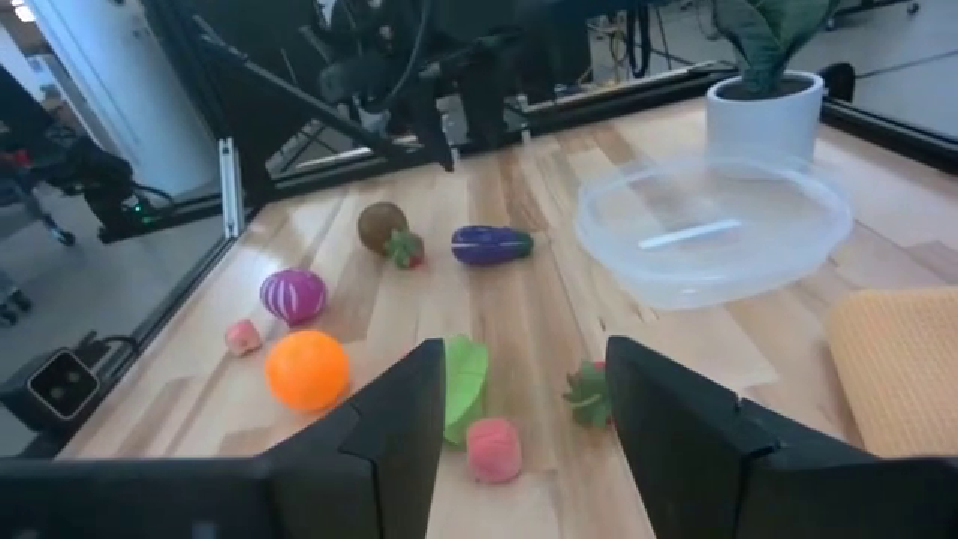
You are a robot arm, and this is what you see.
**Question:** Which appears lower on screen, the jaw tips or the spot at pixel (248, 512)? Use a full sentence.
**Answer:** In the camera image, the spot at pixel (248, 512) appears lower than the jaw tips.

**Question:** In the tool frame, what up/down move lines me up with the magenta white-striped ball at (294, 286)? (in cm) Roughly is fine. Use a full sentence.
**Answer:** The gripper's vertical error to the magenta white-striped ball at (294, 286), expressed in its own frame, is 10 centimeters down.

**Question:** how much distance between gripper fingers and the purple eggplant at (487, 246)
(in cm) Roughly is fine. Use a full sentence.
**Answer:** Measured from the fingertips, the purple eggplant at (487, 246) is 32 centimeters away.

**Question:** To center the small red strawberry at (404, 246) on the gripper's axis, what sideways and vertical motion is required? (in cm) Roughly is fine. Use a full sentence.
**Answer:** The in-plane displacement from the gripper axis to the small red strawberry at (404, 246) amounts to 8 centimeters to the left and 8 centimeters down.

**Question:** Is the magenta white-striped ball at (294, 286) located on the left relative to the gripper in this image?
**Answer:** yep

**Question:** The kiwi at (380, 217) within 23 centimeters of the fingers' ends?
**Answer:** nope

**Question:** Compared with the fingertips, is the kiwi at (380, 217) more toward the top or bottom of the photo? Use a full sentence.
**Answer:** The kiwi at (380, 217) is nearer the top of the photo than the fingertips.

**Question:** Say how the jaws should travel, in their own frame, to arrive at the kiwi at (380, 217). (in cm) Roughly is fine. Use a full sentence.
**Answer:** In the end effector's own frame, reaching the kiwi at (380, 217) takes a move of 11 centimeters to the left, 6 centimeters down and 38 centimeters forward.

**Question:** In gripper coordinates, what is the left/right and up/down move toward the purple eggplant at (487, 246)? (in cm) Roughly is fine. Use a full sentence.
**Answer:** The sideways and vertical offset from the gripper's axis to the purple eggplant at (487, 246) is 1 centimeter to the left and 7 centimeters down.

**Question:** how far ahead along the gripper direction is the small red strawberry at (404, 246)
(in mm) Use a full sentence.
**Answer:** Along the gripper's pointing direction, the small red strawberry at (404, 246) lies ahead of the fingertips by 344 millimeters.

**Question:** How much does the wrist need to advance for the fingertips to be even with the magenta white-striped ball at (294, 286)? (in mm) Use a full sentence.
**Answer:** Ignoring sideways offset, the magenta white-striped ball at (294, 286) is ahead of the fingertips along the approach axis by 282 millimeters.

